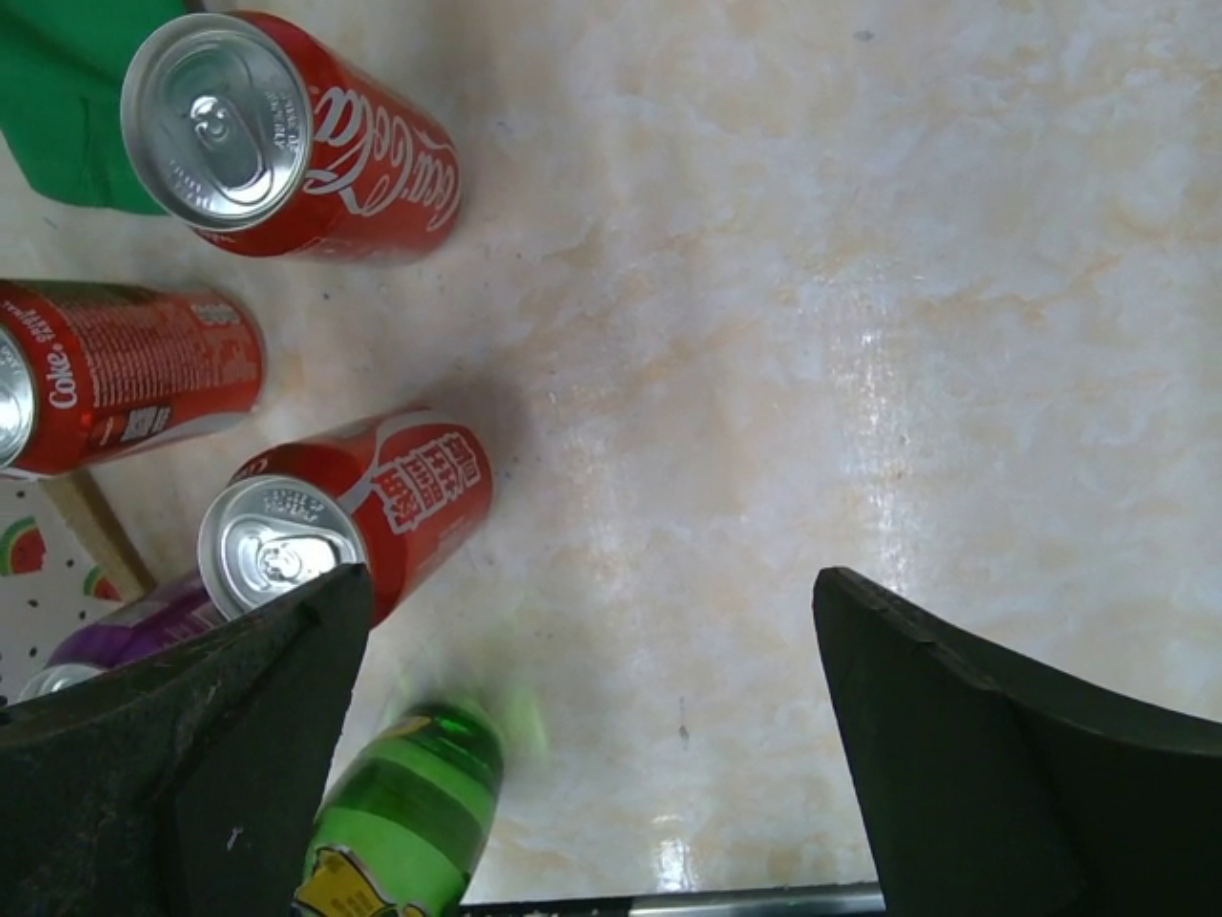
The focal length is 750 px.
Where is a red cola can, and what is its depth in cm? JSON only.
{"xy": [260, 138], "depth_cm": 19.5}
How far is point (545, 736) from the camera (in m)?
0.350
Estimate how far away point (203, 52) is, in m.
0.193
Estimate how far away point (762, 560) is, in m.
0.318
